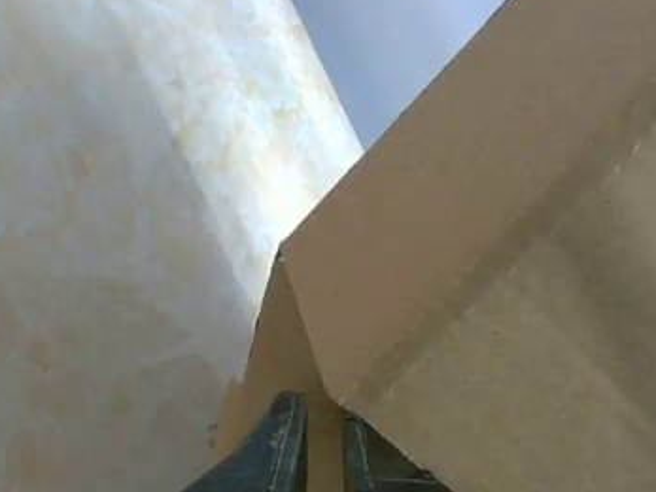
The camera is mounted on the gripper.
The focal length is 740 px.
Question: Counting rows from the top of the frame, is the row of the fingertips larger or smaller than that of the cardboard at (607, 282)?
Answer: The row number is larger for the fingertips.

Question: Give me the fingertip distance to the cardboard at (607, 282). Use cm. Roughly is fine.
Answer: 6 cm in a straight line.

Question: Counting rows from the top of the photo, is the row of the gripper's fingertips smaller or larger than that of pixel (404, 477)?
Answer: The row number is smaller for the gripper's fingertips.

